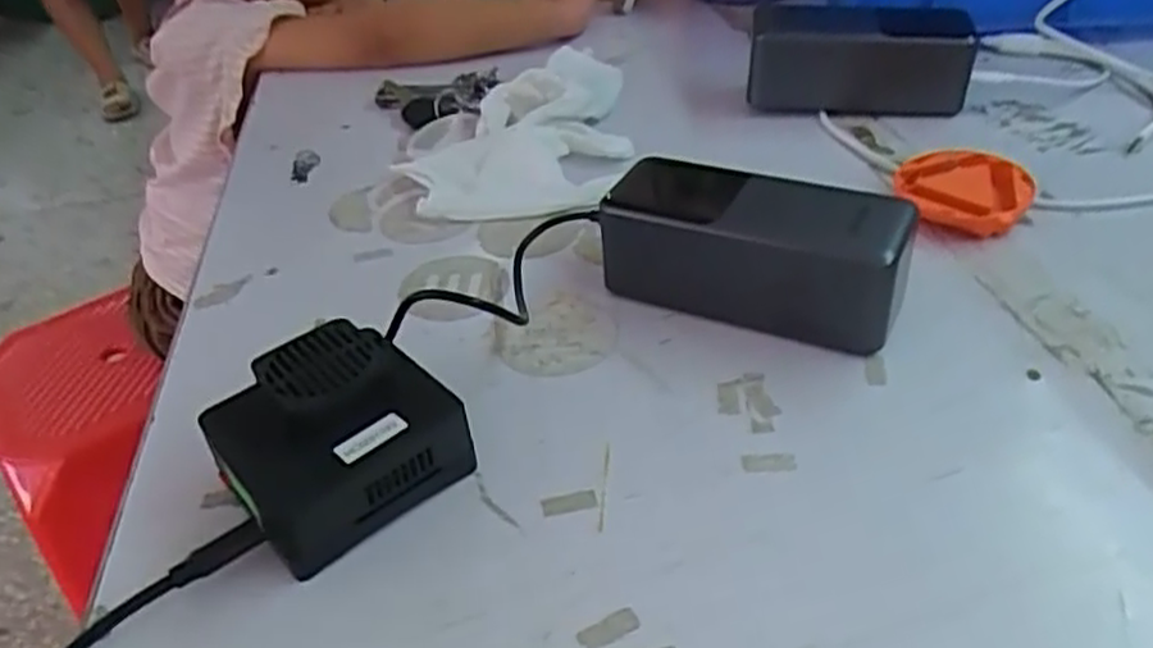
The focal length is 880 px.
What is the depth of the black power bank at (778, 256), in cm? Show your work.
Edge pixels: (599, 224), (906, 280)
Real size ~ 14.2 cm
Size in the image = sqrt((906 - 599)**2 + (280 - 224)**2) = 312 px
Depth = focal length * real size / size in the image = 880 * 14.2 / 312 = 40.1 cm
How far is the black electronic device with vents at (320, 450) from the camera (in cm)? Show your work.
Edge pixels: (251, 519), (450, 390)
Real size ~ 8.7 cm
Size in the image = sqrt((450 - 251)**2 + (519 - 390)**2) = 237 px
Depth = focal length * real size / size in the image = 880 * 8.7 / 237 = 32.3 cm
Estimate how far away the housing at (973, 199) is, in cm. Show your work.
Edge pixels: (897, 167), (1028, 210)
Real size ~ 7.1 cm
Size in the image = sqrt((1028 - 897)**2 + (210 - 167)**2) = 138 px
Depth = focal length * real size / size in the image = 880 * 7.1 / 138 = 45.3 cm
